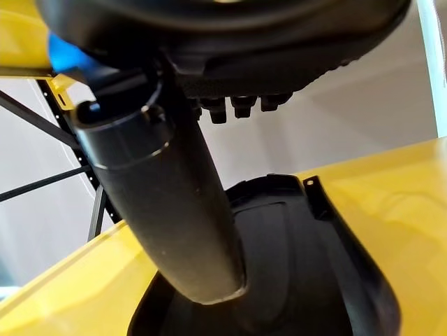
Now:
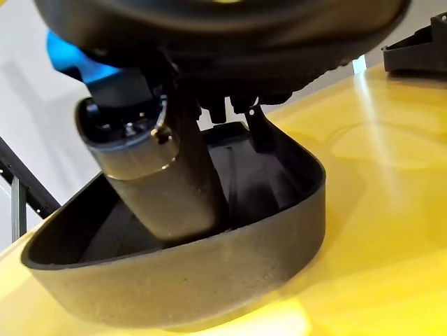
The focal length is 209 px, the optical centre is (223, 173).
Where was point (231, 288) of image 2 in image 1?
out of view
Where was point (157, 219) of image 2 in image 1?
moved
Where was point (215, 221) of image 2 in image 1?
on the gripper
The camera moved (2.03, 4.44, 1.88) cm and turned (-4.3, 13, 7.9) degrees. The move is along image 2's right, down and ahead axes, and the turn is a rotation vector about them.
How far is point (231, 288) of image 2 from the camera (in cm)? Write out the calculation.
Same point in image 1: out of view, so can't triangulate
Depth ≈ 6.7 cm
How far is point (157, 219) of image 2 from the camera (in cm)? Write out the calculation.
Same point in image 1: it moved, so can't triangulate
Depth ≈ 6.3 cm
